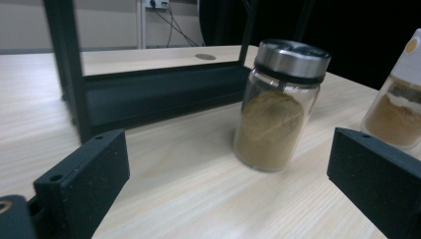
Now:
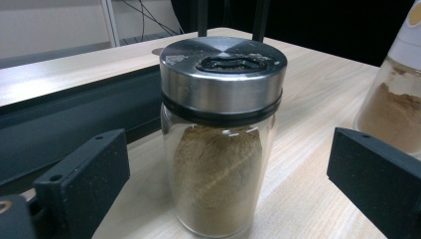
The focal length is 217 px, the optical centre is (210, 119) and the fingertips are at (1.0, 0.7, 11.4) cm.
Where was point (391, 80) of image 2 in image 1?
[392, 92]
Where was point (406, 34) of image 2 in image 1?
[404, 59]
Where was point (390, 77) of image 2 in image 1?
[392, 89]
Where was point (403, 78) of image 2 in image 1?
[401, 90]
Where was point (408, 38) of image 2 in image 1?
[406, 61]
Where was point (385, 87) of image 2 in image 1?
[387, 97]
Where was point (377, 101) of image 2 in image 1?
[380, 107]
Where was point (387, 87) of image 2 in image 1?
[389, 97]
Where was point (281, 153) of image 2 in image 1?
[306, 135]
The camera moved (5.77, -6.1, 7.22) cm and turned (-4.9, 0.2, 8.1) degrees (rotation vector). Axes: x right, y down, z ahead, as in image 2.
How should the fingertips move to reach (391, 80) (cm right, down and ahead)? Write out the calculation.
In image 1: (392, 92)
Lens distortion: small
Corrected for the turn = (392, 92) rotated by (4.9, -0.2, -8.1) degrees = (387, 47)
Shift in y = 47 - 80 = -33 px
Pixels from centre = 47 - 119 = -72 px
Depth = (focal length * move down - pixels from centre * move ahead) / shift = (217 * (-6.1) - (-72) * 7.22) / (-33) = (-1323.7 - (-519.84)) / (-33) = -803.86 / (-33) = 24.4 cm
Right of the camera: about 20.7 cm
Down from the camera: about -4.5 cm
From the fingertips = (right, down, depth) - fingertips = (20.7, -4.5, 24.4) - (1.0, 0.7, 11.4) = (19.7, -5.2, 13.0) cm
Is that point where the fingertips would close? no
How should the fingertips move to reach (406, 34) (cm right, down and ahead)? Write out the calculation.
In image 1: (404, 59)
Lens distortion: small, but there's too little parallax to triangulate reliably
Depth: about 21.8 cm
Right of the camera: about 19.9 cm
Down from the camera: about -8.7 cm
From the fingertips = (right, down, depth) - fingertips = (19.9, -8.7, 21.8) - (1.0, 0.7, 11.4) = (18.9, -9.4, 10.4) cm
Is that point where the fingertips would close? no
